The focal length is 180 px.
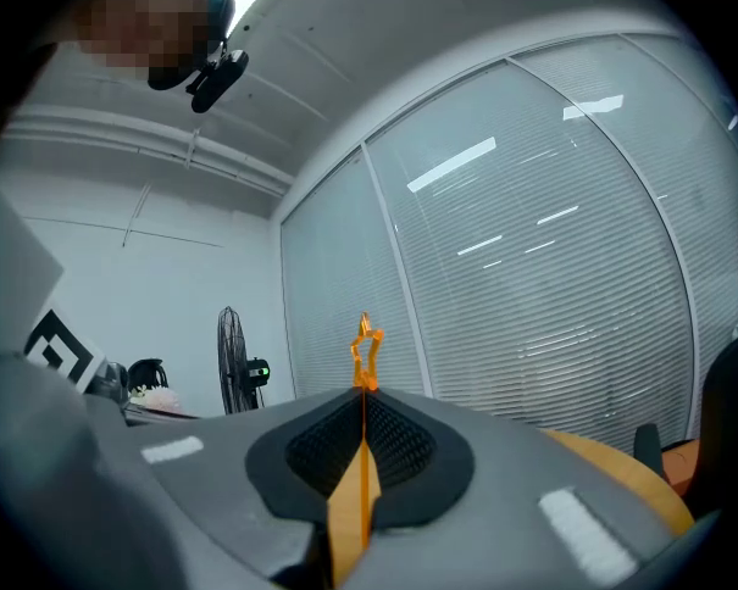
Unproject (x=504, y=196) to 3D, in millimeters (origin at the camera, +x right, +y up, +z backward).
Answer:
(536, 387, -585)

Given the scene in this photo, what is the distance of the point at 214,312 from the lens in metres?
1.234

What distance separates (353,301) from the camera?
1.030 metres

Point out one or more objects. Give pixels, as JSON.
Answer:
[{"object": "stick", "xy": [365, 349]}]

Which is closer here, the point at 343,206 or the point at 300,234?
the point at 343,206

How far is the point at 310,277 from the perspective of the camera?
1316mm

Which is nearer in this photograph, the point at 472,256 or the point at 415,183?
the point at 472,256

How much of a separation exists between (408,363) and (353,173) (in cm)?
123.2

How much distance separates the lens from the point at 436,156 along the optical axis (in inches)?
30.37

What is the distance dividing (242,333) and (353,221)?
873mm

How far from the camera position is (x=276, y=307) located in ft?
5.214

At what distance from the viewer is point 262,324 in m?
1.492

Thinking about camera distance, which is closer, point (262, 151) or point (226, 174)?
point (226, 174)

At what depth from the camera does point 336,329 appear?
1097 millimetres

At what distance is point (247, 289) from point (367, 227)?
1261mm

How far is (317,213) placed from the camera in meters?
1.340

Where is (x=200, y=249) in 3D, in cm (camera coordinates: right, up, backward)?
(-151.1, 41.1, -128.5)

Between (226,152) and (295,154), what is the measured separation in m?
0.860
